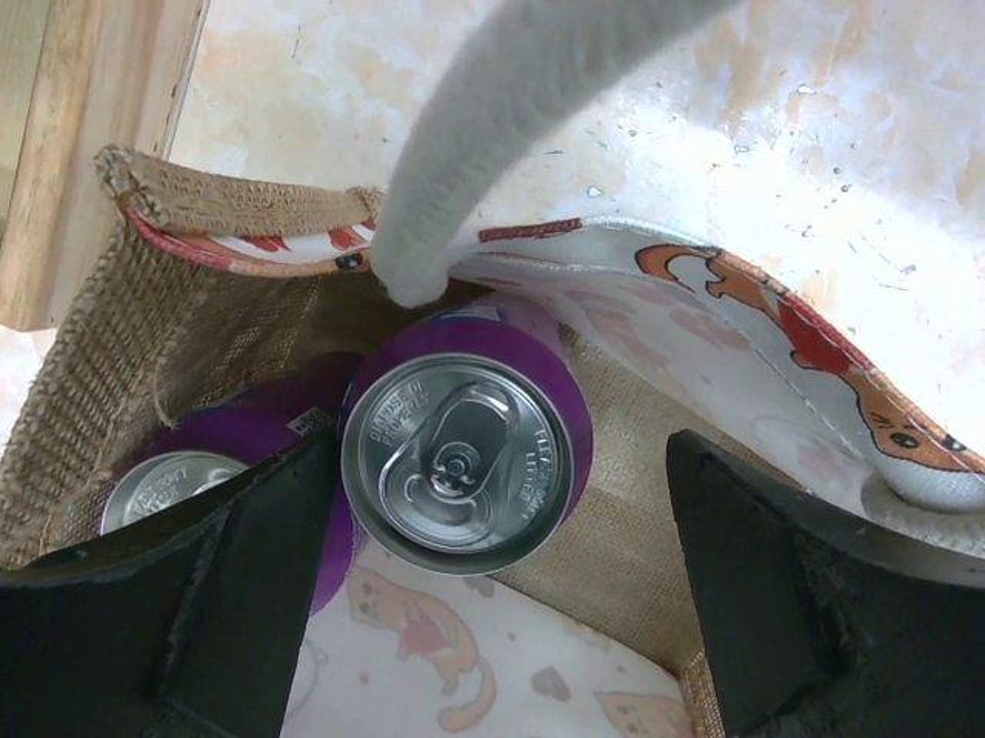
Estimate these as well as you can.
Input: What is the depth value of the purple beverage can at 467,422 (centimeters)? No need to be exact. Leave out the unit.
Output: 13
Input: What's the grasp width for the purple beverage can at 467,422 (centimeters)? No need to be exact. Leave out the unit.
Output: 6
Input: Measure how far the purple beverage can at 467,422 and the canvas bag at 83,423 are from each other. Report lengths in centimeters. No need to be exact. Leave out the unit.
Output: 8
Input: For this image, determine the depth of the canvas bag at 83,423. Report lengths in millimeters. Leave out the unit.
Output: 120
